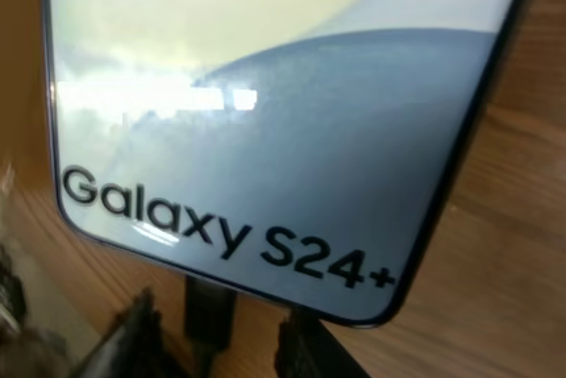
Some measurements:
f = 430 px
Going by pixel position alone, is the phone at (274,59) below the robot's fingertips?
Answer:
No
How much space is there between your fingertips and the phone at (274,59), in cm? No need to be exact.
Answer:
Roughly 6 cm
